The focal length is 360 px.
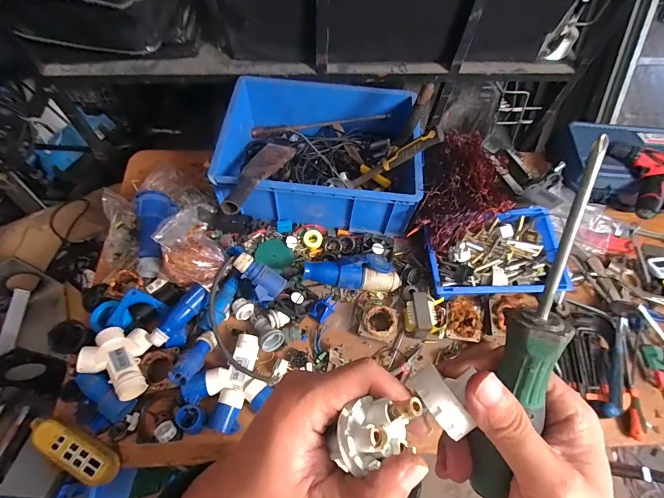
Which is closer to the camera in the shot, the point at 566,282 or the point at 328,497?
the point at 328,497

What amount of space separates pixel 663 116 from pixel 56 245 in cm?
255.5

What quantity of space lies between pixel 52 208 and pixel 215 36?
2.720 ft

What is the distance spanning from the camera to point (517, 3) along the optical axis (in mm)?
858

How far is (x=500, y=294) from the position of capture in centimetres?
85.3

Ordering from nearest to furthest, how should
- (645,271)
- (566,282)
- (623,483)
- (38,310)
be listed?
1. (566,282)
2. (645,271)
3. (38,310)
4. (623,483)

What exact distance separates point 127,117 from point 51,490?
1.494 metres

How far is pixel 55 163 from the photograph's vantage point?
52.04 inches

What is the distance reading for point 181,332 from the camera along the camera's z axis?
769mm

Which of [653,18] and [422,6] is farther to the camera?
[653,18]

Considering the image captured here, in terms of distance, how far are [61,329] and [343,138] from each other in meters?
0.796

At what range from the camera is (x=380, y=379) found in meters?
0.180

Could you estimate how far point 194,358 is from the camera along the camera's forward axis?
71.9 cm

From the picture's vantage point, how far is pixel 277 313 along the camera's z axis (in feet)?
2.653

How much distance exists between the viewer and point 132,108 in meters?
1.685

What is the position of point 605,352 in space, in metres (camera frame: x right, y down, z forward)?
(0.628, 0.239, 0.821)

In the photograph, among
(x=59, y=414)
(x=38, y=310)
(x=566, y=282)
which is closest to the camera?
(x=59, y=414)

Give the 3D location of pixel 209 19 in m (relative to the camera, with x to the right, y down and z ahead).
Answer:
(-0.343, -0.643, 1.000)

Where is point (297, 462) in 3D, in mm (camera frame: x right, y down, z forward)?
(-16, 101, 169)

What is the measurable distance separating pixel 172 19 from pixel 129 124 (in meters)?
1.012

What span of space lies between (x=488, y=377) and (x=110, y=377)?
73.6 cm

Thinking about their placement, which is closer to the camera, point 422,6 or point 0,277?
point 422,6

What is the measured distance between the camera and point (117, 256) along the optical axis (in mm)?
885
